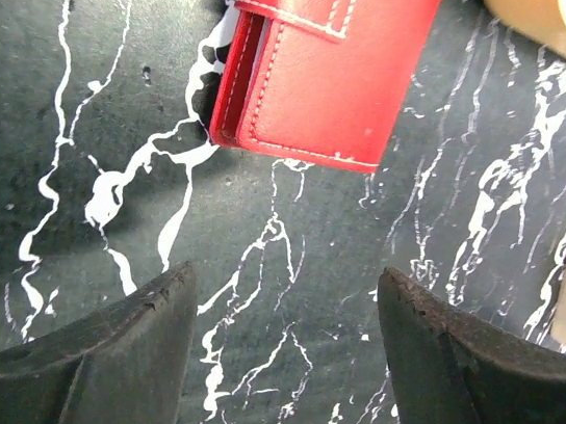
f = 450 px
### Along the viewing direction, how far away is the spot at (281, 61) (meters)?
0.141 m.

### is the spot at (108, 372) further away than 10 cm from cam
Nope.

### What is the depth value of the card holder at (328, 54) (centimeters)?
14.8 cm.

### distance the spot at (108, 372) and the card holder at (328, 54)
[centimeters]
11.5 cm.

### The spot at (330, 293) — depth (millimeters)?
237 mm.

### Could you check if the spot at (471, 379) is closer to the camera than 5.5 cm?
Nope.

